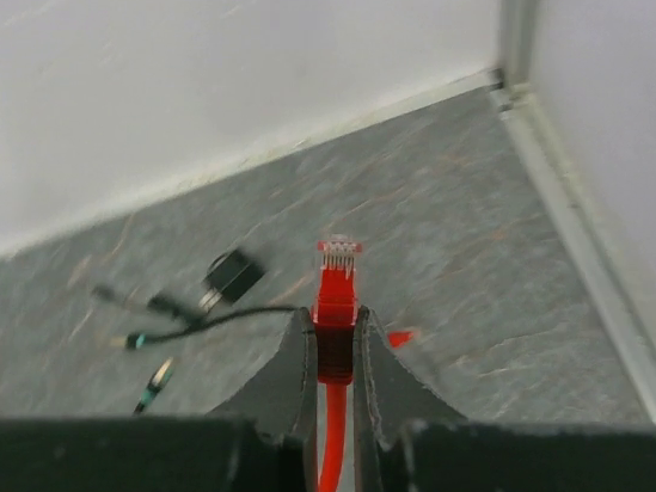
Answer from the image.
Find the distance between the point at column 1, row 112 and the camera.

47.1 centimeters

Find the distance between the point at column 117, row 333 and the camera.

54.7 centimeters

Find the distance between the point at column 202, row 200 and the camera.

58.5 centimeters

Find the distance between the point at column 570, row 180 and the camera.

49.1 centimeters

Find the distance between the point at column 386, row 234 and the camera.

51.1 centimeters

